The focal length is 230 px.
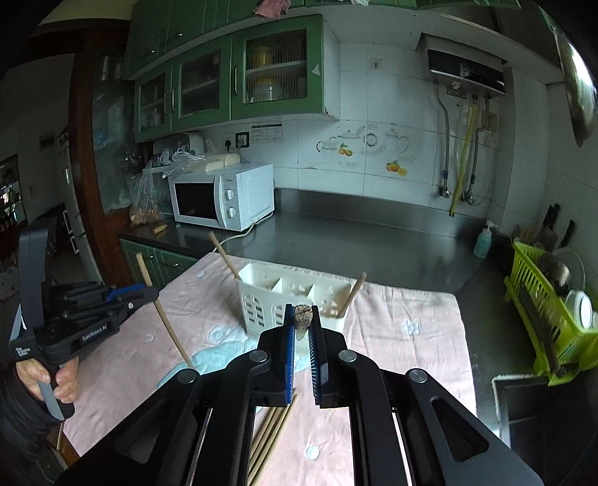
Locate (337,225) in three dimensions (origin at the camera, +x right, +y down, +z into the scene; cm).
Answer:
(17.8, -12.9, 102.9)

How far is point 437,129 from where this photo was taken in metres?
0.774

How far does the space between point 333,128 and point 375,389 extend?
110.0 centimetres

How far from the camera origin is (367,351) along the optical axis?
1.351ft

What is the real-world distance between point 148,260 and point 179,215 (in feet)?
0.930

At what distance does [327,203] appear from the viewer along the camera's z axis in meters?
1.112

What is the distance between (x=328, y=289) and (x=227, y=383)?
34.8 centimetres

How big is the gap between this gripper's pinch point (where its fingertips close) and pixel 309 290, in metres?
0.284

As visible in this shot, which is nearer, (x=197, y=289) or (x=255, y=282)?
(x=255, y=282)

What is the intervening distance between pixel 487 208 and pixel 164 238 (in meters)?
1.545

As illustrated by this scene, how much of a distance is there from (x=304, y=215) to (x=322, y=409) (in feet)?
3.139

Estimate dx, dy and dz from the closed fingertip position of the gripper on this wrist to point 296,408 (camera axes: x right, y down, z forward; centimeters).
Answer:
(-0.3, 21.1, 18.4)

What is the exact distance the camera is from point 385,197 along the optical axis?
3.341ft

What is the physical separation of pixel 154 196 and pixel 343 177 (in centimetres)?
102.2

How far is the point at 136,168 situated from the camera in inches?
45.57

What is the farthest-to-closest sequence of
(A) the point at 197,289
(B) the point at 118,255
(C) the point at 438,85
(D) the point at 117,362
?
(B) the point at 118,255
(C) the point at 438,85
(A) the point at 197,289
(D) the point at 117,362

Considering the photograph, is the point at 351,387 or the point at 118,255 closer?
the point at 351,387

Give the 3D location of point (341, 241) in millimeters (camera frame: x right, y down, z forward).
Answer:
(167, -50, 885)

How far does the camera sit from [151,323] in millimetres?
457

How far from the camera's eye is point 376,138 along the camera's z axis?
908 millimetres

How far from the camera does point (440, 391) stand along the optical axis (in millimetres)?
49

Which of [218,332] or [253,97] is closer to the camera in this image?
[218,332]

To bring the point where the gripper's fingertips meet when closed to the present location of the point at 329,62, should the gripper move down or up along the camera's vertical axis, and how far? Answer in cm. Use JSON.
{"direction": "up", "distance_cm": 73.9}

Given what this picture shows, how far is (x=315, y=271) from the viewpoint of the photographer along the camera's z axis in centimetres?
67.6

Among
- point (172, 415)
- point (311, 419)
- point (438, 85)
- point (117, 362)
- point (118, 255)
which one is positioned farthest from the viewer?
point (118, 255)

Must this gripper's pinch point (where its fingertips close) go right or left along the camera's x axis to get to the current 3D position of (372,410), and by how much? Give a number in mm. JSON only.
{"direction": "right", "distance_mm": 18}

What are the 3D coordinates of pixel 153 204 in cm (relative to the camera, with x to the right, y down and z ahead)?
(-79.6, -27.5, 107.2)
